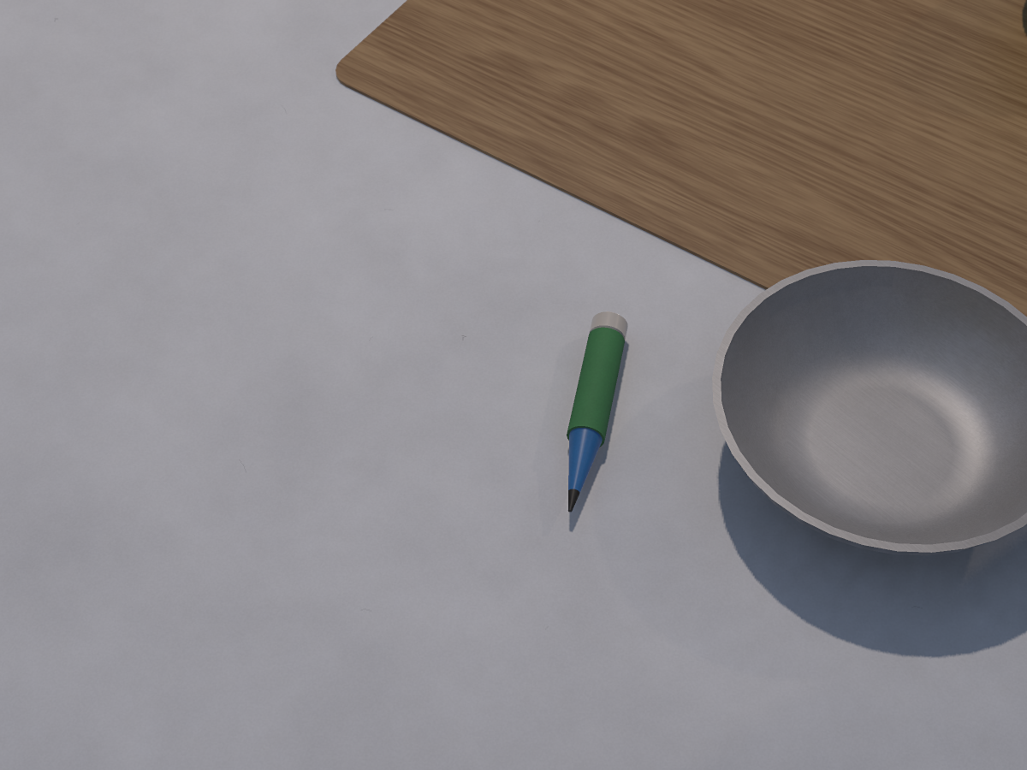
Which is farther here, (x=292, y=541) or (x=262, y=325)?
(x=262, y=325)

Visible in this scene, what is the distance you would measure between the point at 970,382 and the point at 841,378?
0.046 meters

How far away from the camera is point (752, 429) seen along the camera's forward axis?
23.25 inches

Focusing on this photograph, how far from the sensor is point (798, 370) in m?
0.613

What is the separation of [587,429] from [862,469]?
0.099m

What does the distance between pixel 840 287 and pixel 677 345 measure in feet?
0.214

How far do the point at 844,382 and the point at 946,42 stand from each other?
0.680ft

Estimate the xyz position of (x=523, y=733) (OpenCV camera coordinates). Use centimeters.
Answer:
(0.3, 11.3, 53.5)

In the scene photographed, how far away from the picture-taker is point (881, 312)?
0.619 meters

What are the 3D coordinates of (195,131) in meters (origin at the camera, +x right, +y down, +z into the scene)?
(-0.136, -0.108, 0.705)

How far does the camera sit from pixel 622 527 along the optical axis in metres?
0.583

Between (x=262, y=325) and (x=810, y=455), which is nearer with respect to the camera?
(x=810, y=455)

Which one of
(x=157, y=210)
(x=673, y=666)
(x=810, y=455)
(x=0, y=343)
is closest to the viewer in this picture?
(x=673, y=666)

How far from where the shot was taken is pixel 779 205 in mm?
676

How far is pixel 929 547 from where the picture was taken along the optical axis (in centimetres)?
53.8

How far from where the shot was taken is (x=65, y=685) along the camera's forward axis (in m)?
0.545

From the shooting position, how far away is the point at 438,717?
0.538m
